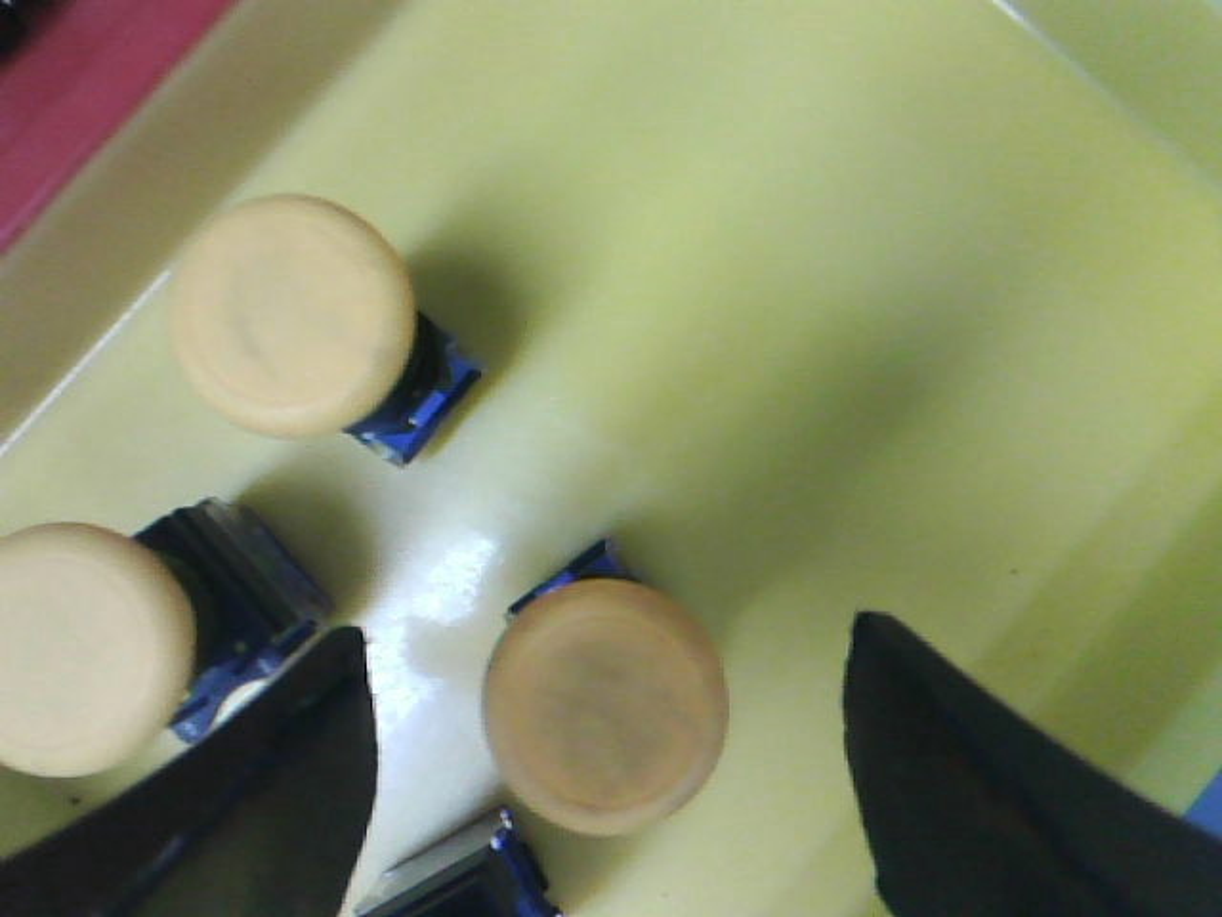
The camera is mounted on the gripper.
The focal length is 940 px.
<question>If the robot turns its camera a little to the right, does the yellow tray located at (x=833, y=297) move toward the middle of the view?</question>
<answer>Yes</answer>
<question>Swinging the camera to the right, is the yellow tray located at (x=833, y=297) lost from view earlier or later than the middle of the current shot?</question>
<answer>Later</answer>
